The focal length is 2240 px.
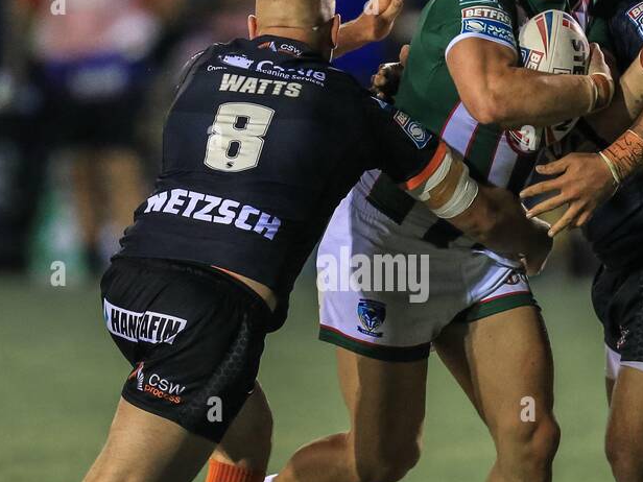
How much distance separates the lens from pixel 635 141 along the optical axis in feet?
20.8

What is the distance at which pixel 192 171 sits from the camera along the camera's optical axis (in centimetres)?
623

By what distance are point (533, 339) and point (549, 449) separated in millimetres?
331

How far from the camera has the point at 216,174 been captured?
6191 millimetres

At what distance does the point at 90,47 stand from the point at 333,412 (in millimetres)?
7366

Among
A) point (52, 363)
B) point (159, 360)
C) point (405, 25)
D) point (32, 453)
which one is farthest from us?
point (405, 25)

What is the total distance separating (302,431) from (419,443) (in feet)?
14.3

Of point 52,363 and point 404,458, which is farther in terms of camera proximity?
point 52,363

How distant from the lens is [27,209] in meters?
19.7

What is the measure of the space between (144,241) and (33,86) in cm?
1341

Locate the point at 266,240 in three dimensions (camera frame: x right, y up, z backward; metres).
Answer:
(-0.15, 0.00, -6.13)

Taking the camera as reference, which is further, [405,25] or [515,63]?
[405,25]

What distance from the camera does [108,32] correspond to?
18.6 meters

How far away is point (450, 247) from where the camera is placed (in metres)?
6.81

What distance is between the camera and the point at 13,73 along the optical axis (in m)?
19.7

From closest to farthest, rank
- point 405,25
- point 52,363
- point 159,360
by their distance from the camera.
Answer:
1. point 159,360
2. point 52,363
3. point 405,25

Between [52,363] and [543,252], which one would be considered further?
[52,363]

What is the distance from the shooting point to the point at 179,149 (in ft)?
20.6

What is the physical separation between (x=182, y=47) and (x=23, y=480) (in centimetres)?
953

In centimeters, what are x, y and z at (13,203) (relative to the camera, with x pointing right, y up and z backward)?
(-270, 32, -1973)

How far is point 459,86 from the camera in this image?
6329mm

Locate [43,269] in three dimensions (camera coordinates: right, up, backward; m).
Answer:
(-2.39, -0.25, -19.34)

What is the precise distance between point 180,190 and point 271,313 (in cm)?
43
